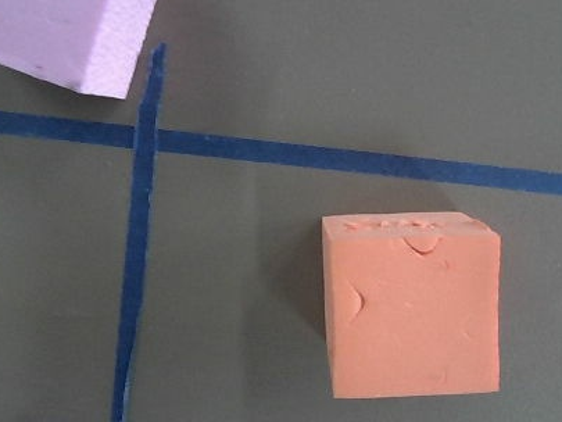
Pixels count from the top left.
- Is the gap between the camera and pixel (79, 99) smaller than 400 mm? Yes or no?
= Yes
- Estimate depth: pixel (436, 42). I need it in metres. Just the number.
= 0.276
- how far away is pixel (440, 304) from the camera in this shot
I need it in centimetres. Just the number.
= 22.8
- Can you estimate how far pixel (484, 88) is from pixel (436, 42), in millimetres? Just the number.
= 29
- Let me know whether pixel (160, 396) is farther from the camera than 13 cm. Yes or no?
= Yes
